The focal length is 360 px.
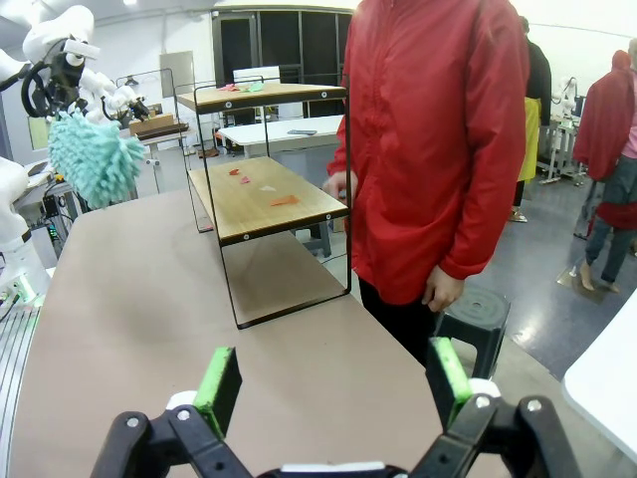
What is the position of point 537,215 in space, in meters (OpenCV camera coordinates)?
(1.897, -0.285, 2.687)

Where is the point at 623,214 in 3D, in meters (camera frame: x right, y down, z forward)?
(1.699, -0.189, 1.466)

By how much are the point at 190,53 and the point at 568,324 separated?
6.492 m

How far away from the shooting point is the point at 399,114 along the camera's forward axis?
1.826ft

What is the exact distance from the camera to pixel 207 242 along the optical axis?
82.0 cm

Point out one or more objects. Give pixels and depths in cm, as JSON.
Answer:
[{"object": "shelf", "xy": [269, 199], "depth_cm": 59.2}]

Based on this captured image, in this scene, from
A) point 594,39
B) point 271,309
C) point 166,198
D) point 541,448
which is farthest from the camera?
point 594,39

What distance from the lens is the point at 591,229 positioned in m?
1.675

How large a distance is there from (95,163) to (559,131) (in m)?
4.623

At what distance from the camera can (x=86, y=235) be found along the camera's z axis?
895 millimetres

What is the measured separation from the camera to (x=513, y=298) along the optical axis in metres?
1.778

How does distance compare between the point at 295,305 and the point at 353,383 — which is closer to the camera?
the point at 353,383

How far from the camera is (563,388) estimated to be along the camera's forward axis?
0.397m

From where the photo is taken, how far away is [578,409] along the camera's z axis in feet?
1.190

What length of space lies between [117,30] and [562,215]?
22.077ft

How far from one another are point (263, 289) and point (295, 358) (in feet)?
0.608

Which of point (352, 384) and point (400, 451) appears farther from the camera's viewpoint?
point (352, 384)

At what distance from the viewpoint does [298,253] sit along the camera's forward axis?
0.757 meters
